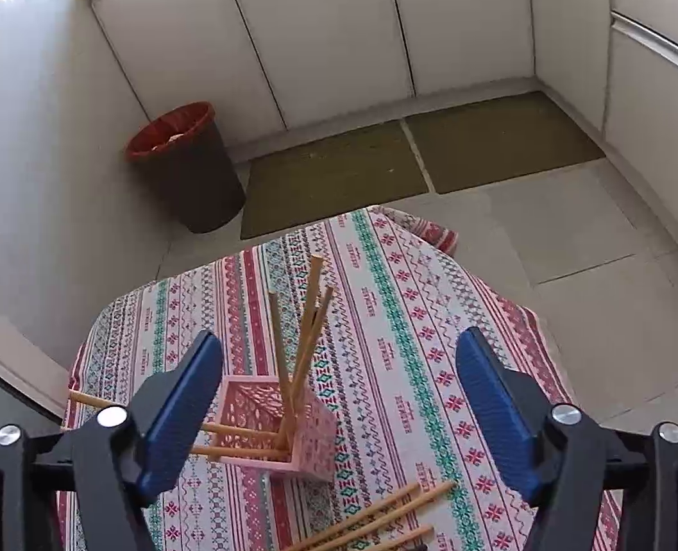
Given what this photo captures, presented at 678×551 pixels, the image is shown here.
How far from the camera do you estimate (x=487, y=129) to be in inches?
40.28

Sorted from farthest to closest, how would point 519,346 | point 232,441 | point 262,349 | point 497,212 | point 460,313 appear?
1. point 497,212
2. point 262,349
3. point 460,313
4. point 519,346
5. point 232,441

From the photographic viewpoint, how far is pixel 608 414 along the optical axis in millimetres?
499

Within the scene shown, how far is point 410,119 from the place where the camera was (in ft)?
3.770

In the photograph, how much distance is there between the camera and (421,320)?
0.422 m

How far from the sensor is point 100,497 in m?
0.053

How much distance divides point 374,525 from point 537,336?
255 millimetres

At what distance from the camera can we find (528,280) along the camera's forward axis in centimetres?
70.2

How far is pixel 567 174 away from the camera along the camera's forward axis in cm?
83.4

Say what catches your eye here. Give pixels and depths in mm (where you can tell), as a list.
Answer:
- pink holder (272, 422)
- desk (412, 313): 431 mm

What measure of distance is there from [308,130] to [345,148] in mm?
133

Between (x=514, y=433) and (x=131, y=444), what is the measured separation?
84 mm

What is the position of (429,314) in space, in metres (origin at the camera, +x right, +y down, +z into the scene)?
(0.099, 0.044, 0.426)

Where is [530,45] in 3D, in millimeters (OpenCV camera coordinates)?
(578, -674, 932)

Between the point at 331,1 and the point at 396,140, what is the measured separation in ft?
1.460

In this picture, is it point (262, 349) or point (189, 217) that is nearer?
point (262, 349)

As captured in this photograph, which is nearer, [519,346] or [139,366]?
[519,346]

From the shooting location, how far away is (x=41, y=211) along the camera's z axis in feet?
1.968
